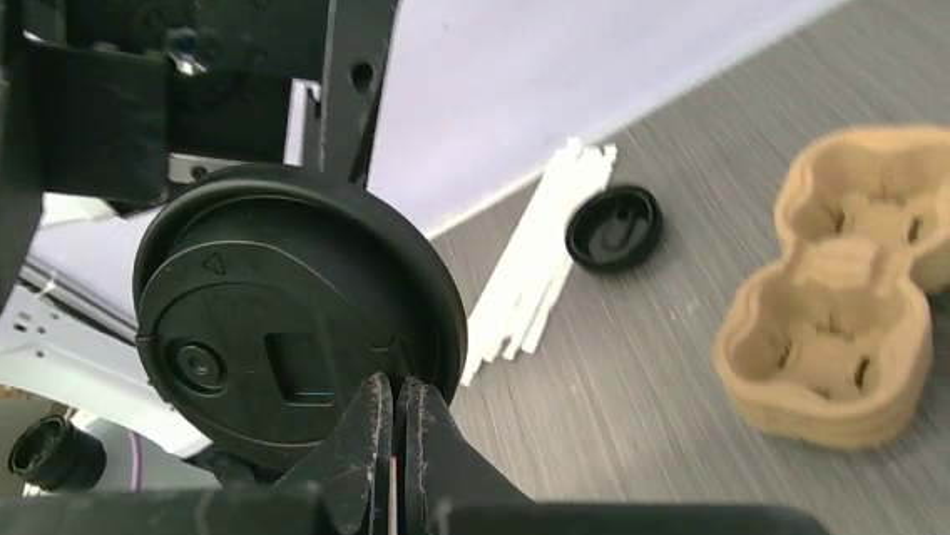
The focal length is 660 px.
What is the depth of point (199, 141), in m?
0.22
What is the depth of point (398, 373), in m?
0.15
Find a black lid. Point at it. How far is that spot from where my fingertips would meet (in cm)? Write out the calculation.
Where the fingertips would meet: at (405, 398), depth ≈ 14.9 cm
Black lid: at (612, 231), depth ≈ 61.4 cm
Forward = object depth - fingertip depth = 61.4 - 14.9 = 46.5 cm
Right of the fingertips ≈ 18.6 cm
Down from the fingertips ≈ -10.0 cm
Total distance = √(forward² + right² + down²) = √(46.5² + 18.6² + (-10.0)²) = 51.1 cm
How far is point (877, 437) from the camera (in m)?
0.37
